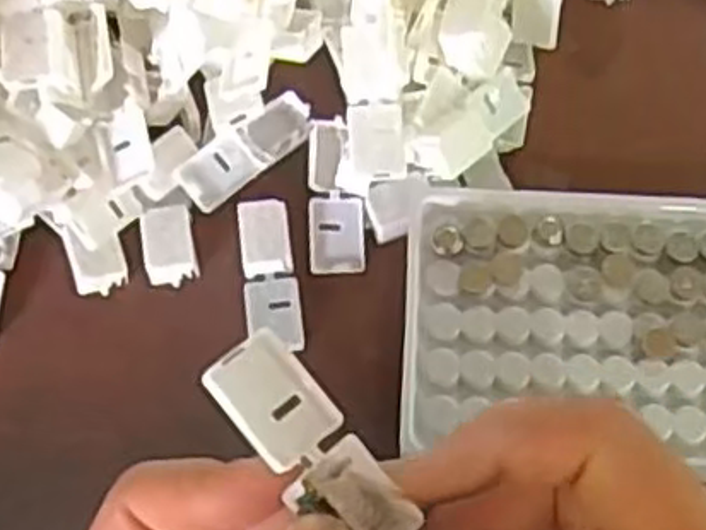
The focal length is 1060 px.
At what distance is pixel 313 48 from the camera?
0.387 meters

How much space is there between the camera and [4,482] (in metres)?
0.368

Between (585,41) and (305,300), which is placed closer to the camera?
(305,300)

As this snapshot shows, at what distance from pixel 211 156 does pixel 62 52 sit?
6.1 cm

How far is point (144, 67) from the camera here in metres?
0.395

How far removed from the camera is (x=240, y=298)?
0.383m

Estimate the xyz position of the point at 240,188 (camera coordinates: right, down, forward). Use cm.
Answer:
(-4.1, -2.8, 39.2)

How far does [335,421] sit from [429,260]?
0.452 ft

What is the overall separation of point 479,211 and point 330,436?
156mm

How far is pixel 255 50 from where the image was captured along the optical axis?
37.3 cm

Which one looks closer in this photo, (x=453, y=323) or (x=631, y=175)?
(x=453, y=323)

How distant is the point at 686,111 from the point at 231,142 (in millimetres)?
178

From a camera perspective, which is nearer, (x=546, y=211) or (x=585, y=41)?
(x=546, y=211)

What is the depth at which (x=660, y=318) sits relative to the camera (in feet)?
1.153

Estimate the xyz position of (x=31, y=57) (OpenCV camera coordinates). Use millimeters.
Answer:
(-107, -70, 366)

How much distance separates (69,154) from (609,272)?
0.638 feet

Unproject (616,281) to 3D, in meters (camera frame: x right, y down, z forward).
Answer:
(0.089, 0.005, 0.355)

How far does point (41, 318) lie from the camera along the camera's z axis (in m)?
0.385

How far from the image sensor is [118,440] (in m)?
0.375

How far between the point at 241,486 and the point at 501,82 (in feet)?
0.706

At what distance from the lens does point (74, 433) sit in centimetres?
37.5
